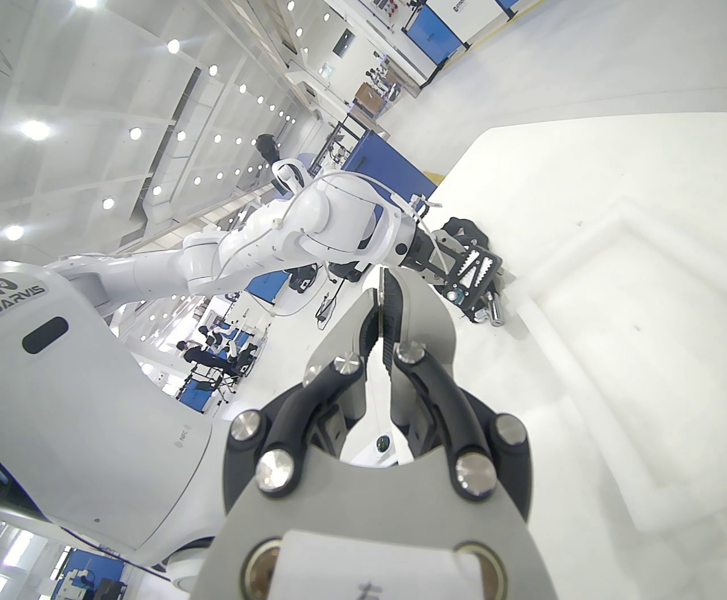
How far back from the lens is the spot at (140, 401) (centimetres)?
Answer:
37.5
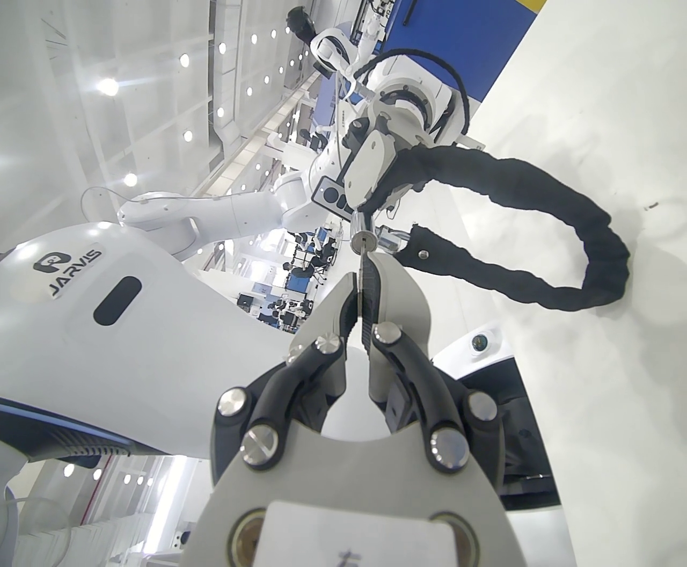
How far back from the lens is the spot at (518, 251) (centimetres)?
Answer:
35.5
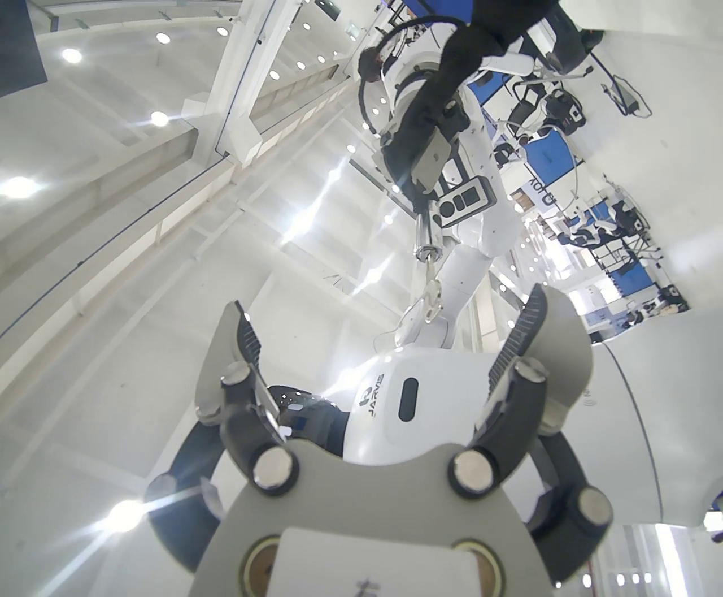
How far back from the lens is the spot at (225, 239) (centimetres)?
Answer:
291.0
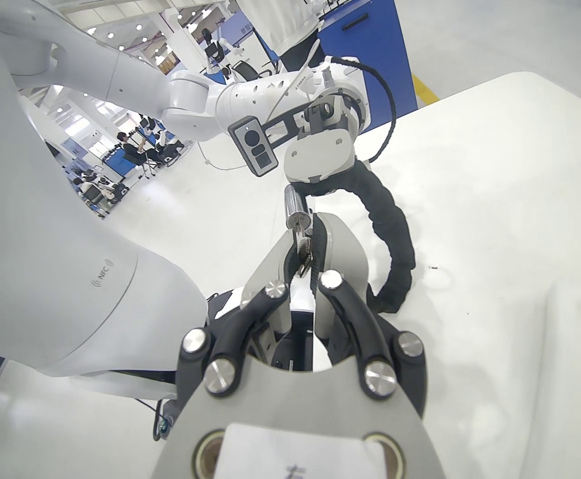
How far back from the lens is the spot at (480, 410) (centimetres)?
Answer:
22.8
